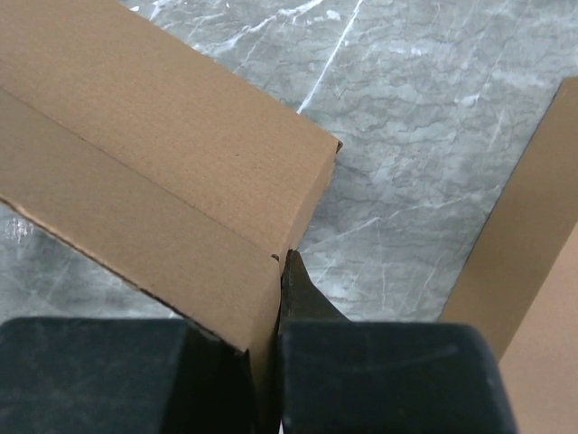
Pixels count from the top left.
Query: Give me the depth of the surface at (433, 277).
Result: The depth is 25.6 centimetres.
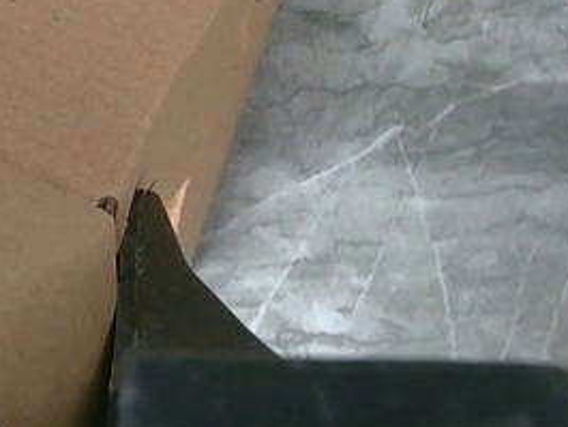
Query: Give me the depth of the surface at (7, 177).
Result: The depth is 9.6 centimetres.
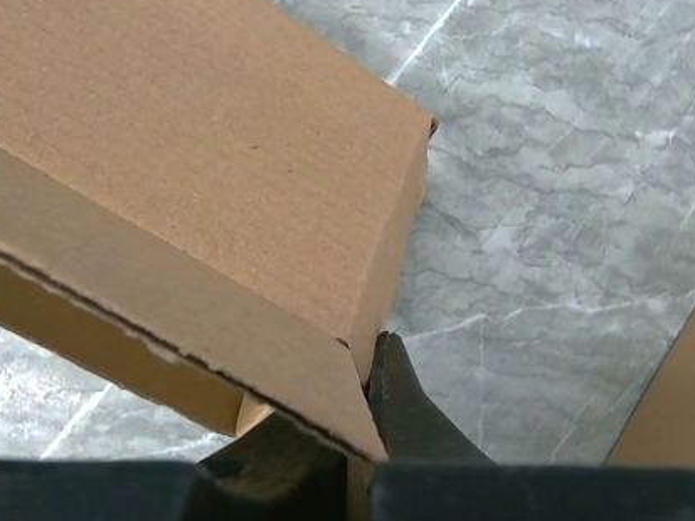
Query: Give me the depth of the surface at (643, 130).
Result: The depth is 25.1 centimetres.
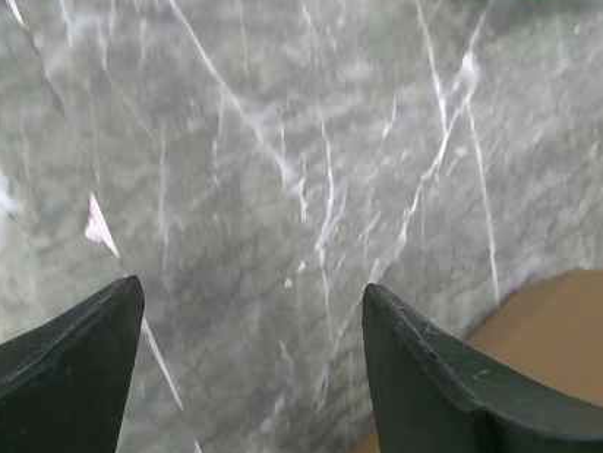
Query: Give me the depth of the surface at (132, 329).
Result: The depth is 14.0 centimetres.
